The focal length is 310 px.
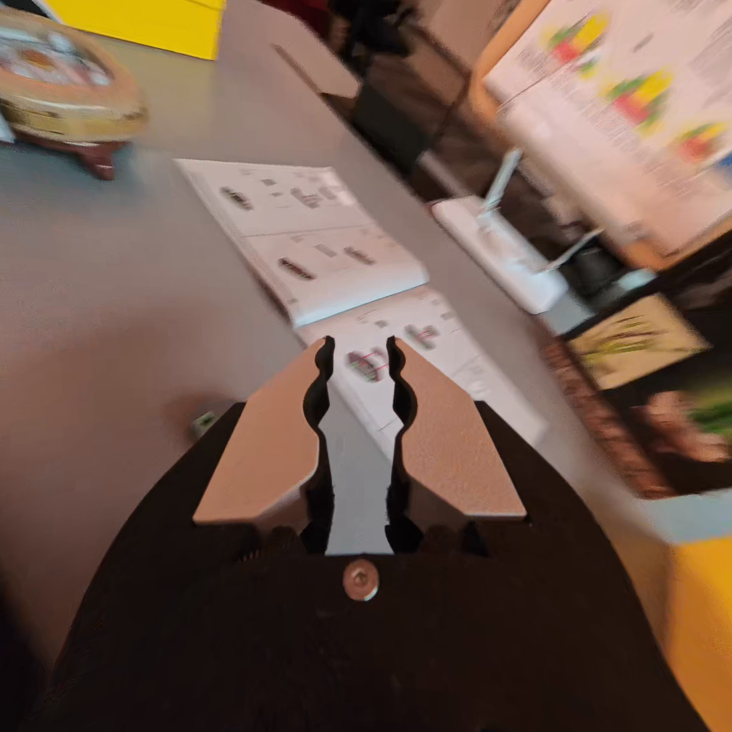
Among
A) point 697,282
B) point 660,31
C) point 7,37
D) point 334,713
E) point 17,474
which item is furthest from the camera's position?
point 660,31

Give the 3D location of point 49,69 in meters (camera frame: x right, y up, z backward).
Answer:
(-0.201, 0.188, -0.195)

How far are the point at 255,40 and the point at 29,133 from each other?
463 millimetres

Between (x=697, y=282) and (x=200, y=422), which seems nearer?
(x=200, y=422)

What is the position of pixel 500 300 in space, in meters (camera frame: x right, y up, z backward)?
(0.178, 0.086, -0.407)

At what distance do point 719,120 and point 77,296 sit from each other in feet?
1.79

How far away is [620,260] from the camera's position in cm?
247.6

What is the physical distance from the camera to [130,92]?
0.21 metres

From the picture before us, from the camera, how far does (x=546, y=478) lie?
7.1 centimetres

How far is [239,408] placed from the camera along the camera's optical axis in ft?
0.30

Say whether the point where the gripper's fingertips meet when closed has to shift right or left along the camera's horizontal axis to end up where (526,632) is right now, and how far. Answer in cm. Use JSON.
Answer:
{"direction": "right", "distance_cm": 2.5}

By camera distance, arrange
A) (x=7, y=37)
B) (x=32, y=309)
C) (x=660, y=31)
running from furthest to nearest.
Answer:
1. (x=660, y=31)
2. (x=7, y=37)
3. (x=32, y=309)

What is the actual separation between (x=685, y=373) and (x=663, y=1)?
1.141ft

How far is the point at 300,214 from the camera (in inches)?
12.19

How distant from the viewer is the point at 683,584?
0.27 meters

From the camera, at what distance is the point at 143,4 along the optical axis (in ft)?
1.01

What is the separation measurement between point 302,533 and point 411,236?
0.35 meters

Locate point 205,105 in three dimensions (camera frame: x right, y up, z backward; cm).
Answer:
(-17.4, 28.2, -33.2)

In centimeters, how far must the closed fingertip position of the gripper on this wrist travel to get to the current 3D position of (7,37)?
29.8

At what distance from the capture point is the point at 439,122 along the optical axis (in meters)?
3.39

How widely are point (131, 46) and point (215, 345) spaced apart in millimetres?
377

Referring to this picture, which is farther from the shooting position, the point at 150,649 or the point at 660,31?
the point at 660,31

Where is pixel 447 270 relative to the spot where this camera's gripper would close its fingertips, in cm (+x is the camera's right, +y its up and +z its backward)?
(10.5, 10.8, -23.5)

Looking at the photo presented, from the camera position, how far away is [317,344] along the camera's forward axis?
0.405ft

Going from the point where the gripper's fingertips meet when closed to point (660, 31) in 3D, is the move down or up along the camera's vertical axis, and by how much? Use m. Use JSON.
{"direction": "up", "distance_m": 0.305}

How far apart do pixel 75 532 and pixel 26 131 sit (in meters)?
0.23
